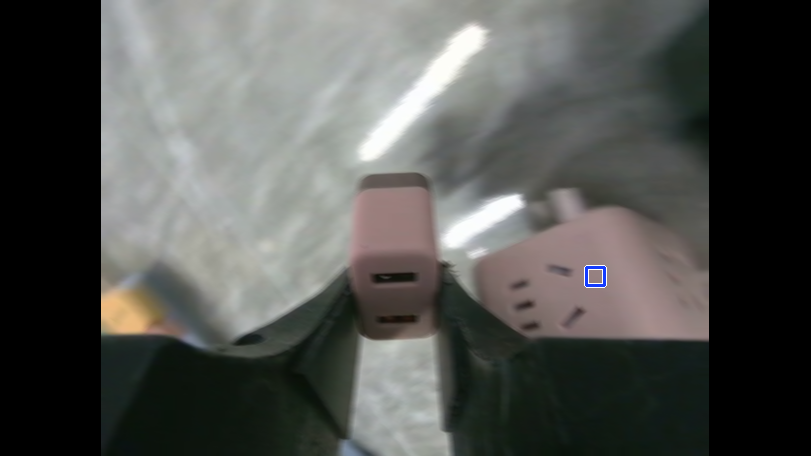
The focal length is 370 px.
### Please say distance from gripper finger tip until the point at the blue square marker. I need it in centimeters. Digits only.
7.5

